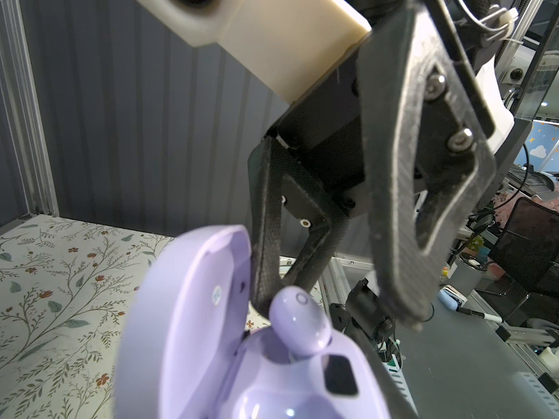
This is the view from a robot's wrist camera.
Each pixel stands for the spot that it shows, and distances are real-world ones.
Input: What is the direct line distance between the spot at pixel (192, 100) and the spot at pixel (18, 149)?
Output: ~15.7 inches
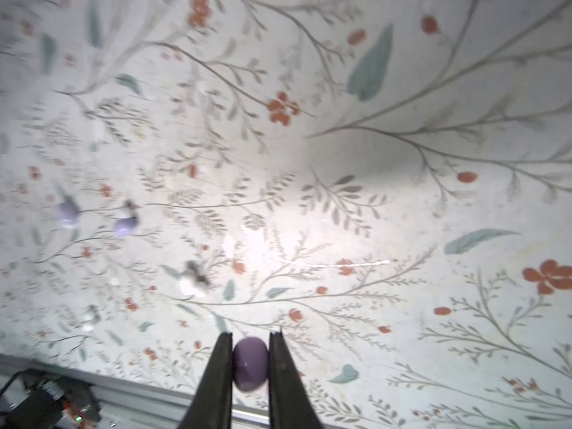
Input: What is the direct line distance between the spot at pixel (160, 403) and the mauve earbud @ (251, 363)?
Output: ~12.5 inches
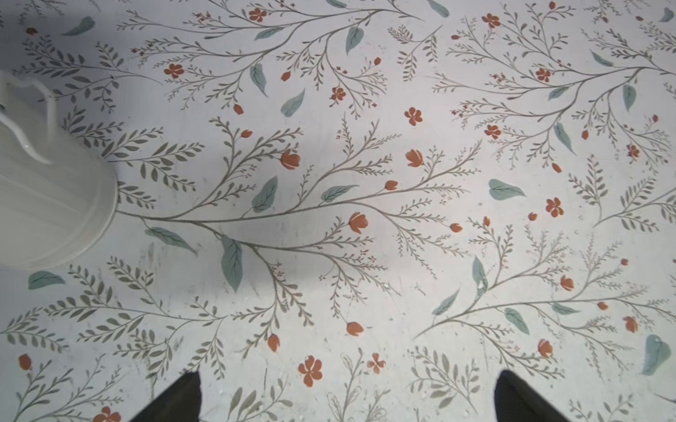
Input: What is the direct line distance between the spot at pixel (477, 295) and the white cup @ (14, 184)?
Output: ~11.8 inches
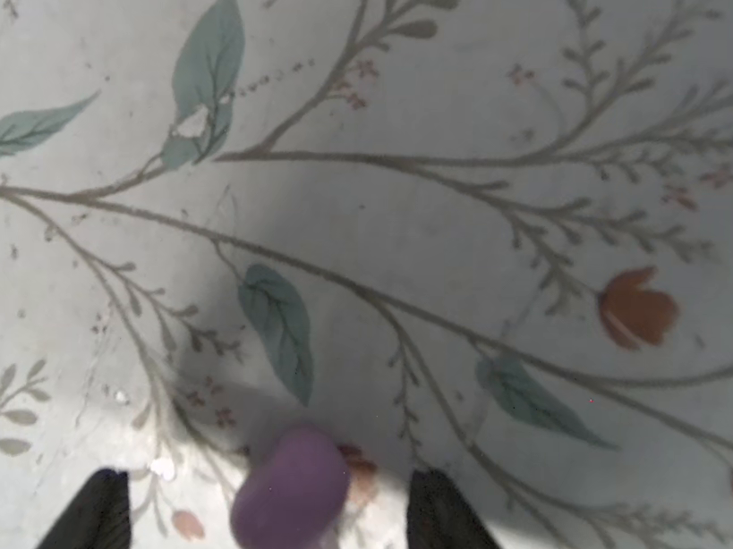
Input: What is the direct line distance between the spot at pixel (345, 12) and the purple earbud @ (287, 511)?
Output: ~2.8 inches
